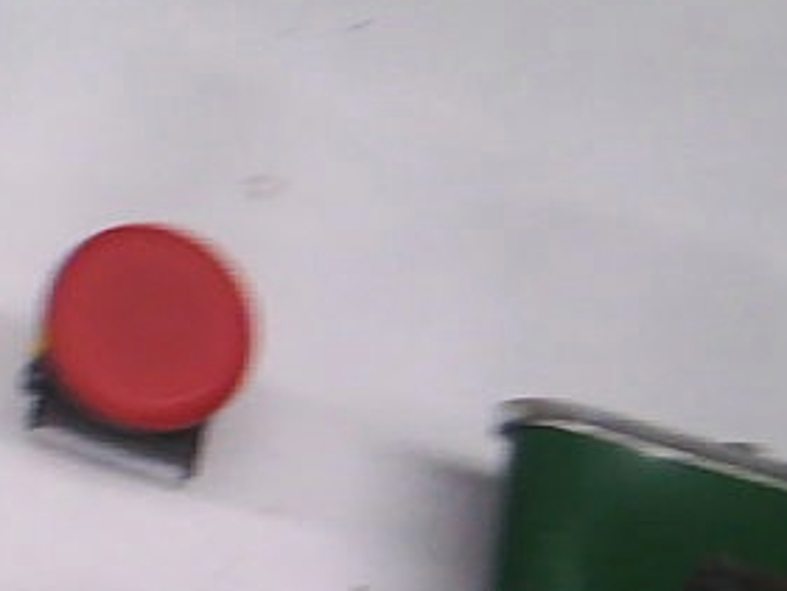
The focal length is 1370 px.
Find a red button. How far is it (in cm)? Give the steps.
Position in the image: (149, 323)
Edge pixels: (46, 327), (250, 327)
Size in pixels = 250 - 46 = 204 px
Real size: about 3.6 cm
Depth = focal length * real size / size in pixels = 1370 * 3.6 / 204 = 24.2 cm
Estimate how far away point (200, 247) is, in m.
0.25
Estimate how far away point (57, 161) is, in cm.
32.6
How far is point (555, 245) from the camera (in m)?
0.34
